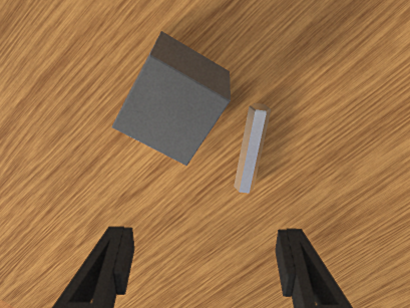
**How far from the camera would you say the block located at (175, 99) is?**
about 6.1 inches

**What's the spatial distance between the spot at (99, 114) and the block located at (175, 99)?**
about 2.1 inches

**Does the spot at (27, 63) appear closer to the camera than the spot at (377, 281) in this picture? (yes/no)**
yes

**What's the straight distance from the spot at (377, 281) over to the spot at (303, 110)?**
about 4.6 inches

